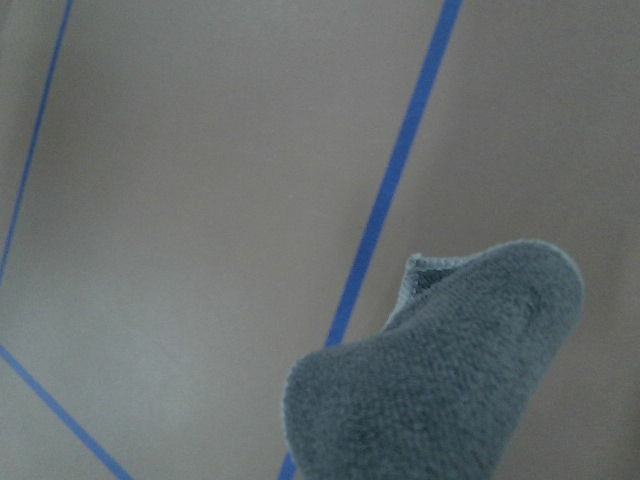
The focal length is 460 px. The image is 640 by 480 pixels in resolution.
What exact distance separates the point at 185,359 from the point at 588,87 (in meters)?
0.297

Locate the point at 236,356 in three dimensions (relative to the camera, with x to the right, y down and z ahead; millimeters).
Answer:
(-57, 79, 309)

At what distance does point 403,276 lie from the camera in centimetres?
24.9

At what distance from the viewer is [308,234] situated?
0.285 meters

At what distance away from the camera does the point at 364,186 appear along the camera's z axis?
0.876 ft

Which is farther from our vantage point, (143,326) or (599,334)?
(143,326)

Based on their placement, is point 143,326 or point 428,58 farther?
point 143,326

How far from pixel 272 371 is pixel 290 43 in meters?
0.213

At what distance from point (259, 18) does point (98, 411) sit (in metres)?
0.334

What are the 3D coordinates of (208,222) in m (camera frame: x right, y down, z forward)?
(-0.081, -0.012, 0.332)

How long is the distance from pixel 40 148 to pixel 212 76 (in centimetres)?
23.7

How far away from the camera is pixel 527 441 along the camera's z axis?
0.213m

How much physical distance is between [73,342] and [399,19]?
0.371 meters

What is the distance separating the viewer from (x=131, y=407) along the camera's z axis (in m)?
0.361

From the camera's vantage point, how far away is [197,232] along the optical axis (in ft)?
1.104

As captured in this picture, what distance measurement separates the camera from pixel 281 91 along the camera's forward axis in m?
0.304

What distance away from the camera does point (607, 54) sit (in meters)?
0.207

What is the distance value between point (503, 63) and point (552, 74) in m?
0.024

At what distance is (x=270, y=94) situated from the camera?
1.016 feet

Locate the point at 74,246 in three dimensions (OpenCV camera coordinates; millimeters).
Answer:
(-223, 7, 418)

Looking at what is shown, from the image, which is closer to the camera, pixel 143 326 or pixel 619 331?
pixel 619 331

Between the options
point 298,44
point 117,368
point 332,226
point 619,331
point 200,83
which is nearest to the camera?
point 619,331

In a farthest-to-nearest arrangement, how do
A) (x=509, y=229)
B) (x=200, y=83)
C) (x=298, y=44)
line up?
(x=200, y=83) → (x=298, y=44) → (x=509, y=229)
